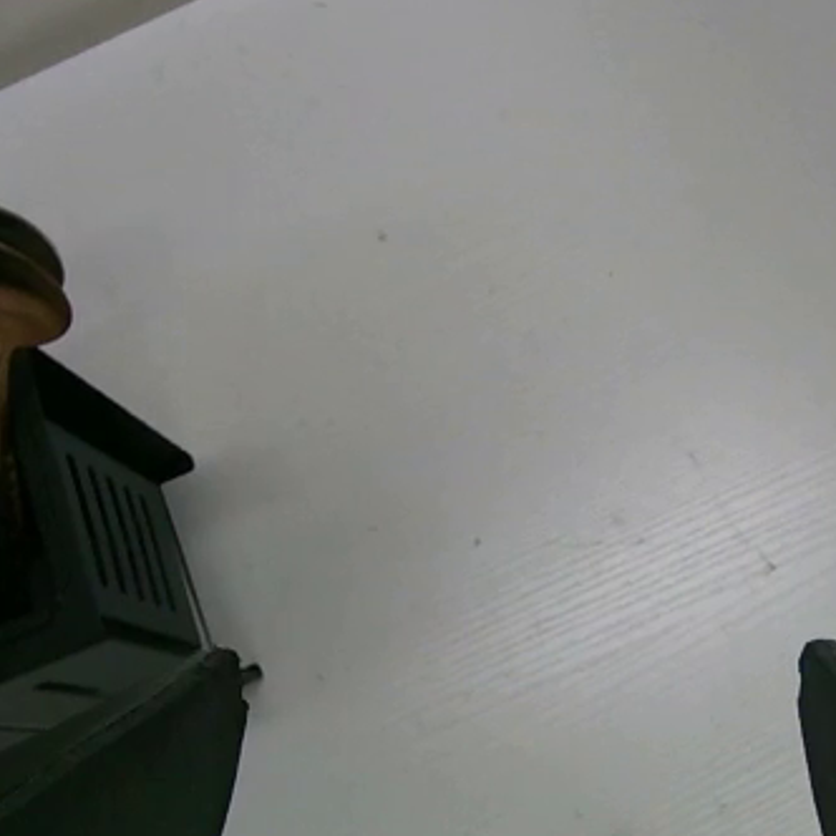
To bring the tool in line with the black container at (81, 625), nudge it left.
